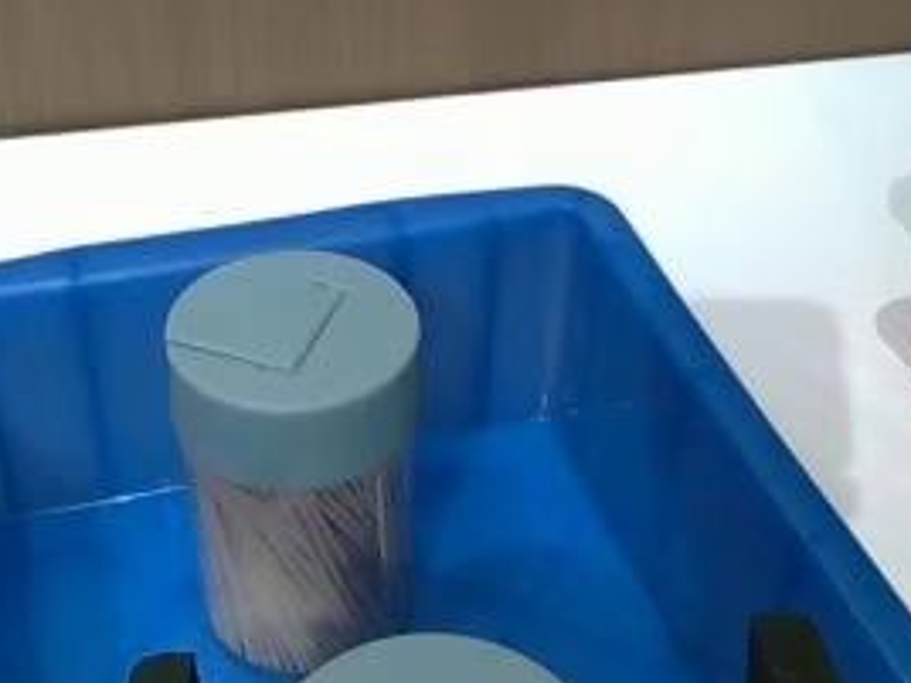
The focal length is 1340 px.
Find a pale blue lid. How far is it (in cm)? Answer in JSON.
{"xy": [290, 344], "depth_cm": 24.7}
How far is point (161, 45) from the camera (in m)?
0.466
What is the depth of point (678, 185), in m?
0.462
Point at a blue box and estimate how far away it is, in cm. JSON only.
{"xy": [613, 511], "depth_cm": 31.8}
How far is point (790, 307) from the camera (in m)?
0.409
